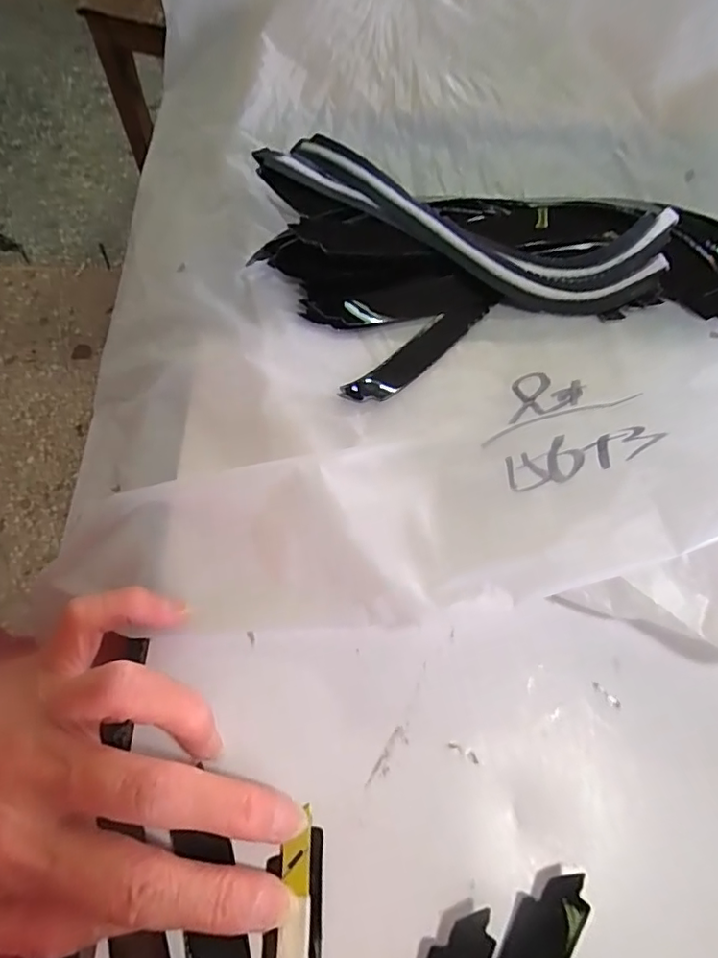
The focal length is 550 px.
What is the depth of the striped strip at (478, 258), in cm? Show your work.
Edge pixels: (253, 156), (667, 239)
Actual size ≈ 21.9 cm
Apparent size = sqrt((667 - 253)^2 + (239 - 156)^2) = 422 px
Distance = focal length * actual size / apparent size = 550 * 21.9 / 422 = 28.5 cm
